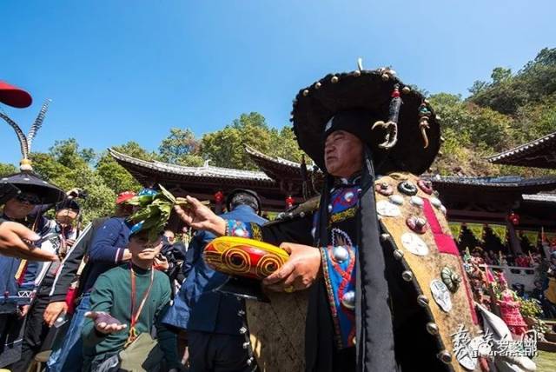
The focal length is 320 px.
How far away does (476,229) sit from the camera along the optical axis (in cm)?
2248

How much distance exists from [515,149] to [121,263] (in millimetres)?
13281

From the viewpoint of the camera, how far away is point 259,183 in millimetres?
12953

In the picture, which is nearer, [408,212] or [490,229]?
[408,212]

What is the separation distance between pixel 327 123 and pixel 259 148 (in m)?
39.8

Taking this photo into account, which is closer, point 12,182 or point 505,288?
point 12,182

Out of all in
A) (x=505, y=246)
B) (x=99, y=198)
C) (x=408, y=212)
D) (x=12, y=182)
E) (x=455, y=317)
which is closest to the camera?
(x=455, y=317)

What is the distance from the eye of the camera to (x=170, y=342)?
2479 mm

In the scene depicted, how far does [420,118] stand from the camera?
169cm

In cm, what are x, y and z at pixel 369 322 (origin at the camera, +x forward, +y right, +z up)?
(121, 35, -52)

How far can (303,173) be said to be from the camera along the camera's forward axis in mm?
2516

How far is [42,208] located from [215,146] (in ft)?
139

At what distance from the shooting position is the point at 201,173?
12703 mm

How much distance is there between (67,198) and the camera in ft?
9.66

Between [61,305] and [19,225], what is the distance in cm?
189

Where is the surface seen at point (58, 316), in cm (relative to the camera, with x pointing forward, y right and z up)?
(311, -216, -129)

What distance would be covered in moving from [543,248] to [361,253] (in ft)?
53.8

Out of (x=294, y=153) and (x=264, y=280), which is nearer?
(x=264, y=280)

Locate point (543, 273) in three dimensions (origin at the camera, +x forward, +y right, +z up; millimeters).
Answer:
(11508, 9663, -3179)

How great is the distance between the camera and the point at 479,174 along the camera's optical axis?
3103cm

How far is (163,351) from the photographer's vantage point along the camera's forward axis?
238 centimetres

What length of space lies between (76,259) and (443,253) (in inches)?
132

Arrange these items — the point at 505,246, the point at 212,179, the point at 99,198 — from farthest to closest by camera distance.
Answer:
the point at 99,198 > the point at 505,246 > the point at 212,179
